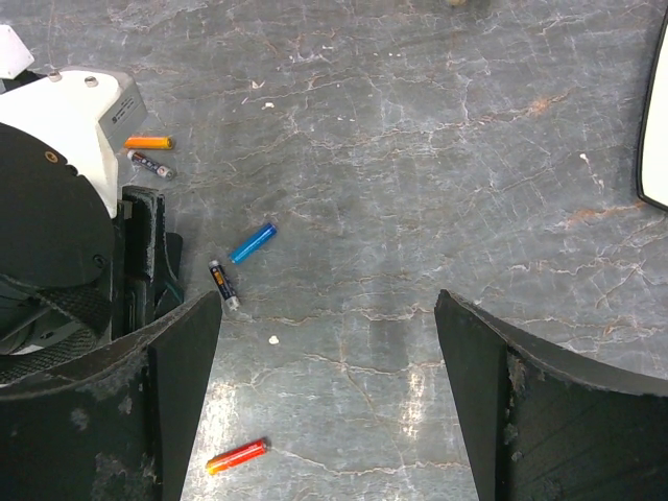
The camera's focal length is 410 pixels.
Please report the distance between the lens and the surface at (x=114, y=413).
78 mm
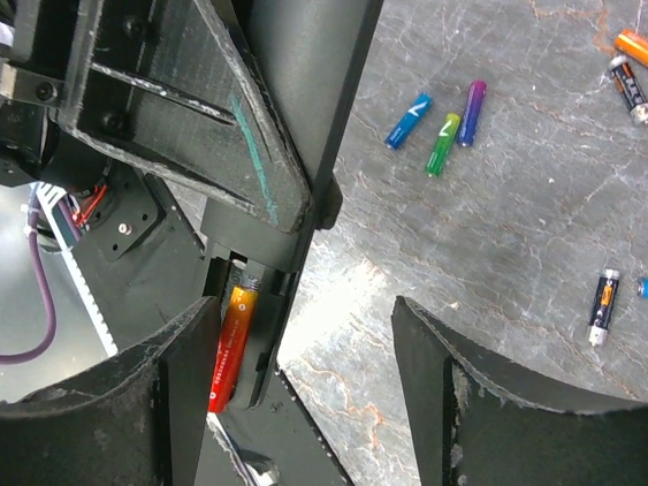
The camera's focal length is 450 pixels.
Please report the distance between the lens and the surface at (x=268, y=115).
126 mm
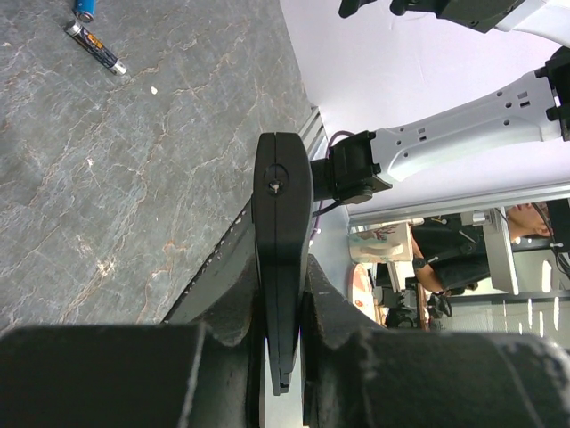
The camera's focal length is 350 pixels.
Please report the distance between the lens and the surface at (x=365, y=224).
879 mm
